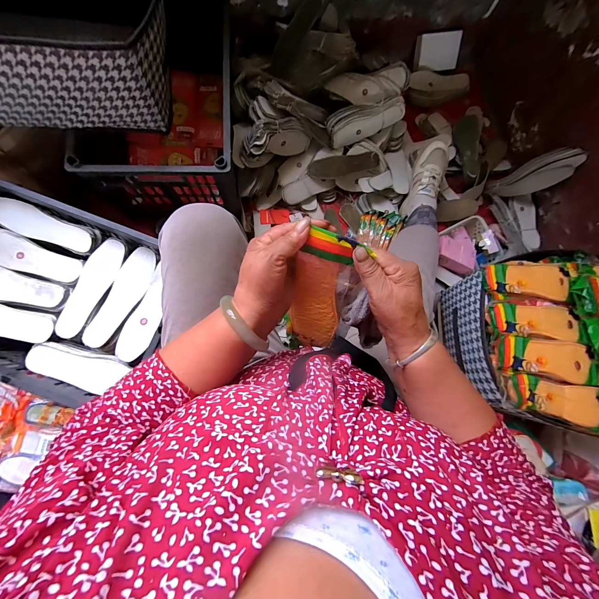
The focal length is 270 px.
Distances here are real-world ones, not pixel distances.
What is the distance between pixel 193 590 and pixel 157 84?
71.7cm

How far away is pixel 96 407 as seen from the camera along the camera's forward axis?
0.270 meters

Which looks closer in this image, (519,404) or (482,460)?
(482,460)

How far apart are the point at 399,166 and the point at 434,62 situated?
48.3 cm

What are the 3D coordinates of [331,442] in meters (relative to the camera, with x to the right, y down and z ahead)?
(0.025, 0.111, 0.211)

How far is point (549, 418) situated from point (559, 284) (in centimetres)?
26.8

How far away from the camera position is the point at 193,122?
820 mm

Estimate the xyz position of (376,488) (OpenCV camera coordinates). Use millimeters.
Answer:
(48, 117, 170)

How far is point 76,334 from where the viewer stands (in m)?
0.568

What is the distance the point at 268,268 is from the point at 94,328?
50.9 cm

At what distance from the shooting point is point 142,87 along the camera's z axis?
501 mm

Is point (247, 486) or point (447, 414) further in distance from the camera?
point (447, 414)

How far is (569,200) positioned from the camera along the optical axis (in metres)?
0.852

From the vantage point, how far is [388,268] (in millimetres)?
284

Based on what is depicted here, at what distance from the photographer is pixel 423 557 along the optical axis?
0.476ft

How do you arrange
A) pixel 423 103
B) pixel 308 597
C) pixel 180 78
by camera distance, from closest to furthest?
pixel 308 597 → pixel 180 78 → pixel 423 103

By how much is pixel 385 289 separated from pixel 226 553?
0.760ft

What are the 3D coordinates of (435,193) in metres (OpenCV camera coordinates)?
(0.402, -0.314, 0.809)

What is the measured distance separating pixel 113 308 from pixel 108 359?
0.360 feet

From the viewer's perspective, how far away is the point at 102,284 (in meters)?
0.587

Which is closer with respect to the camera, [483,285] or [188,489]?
[188,489]

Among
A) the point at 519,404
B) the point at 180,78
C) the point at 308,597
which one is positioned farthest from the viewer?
the point at 180,78

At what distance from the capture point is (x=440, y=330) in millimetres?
747
